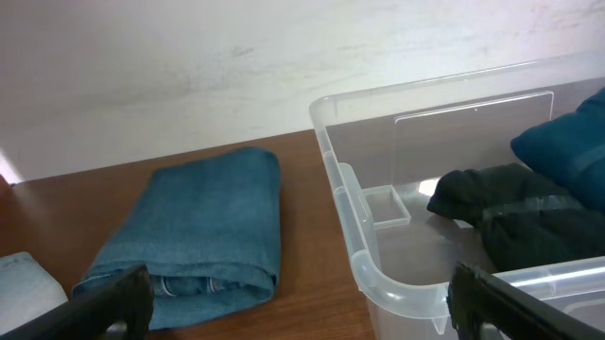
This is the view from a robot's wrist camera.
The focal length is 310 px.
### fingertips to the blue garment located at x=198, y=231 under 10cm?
nope

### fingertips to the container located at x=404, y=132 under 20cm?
nope

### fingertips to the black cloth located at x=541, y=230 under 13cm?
nope

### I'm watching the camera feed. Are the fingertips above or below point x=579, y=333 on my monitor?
above

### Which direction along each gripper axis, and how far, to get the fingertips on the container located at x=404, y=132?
right: 12.3cm / down: 5.0cm / forward: 28.5cm

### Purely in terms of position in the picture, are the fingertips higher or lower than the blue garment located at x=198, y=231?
lower

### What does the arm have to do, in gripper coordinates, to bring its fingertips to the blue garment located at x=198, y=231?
left: 10.8cm / down: 12.4cm / forward: 18.6cm

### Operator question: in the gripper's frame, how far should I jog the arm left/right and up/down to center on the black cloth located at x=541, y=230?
right: 20.1cm / down: 8.6cm

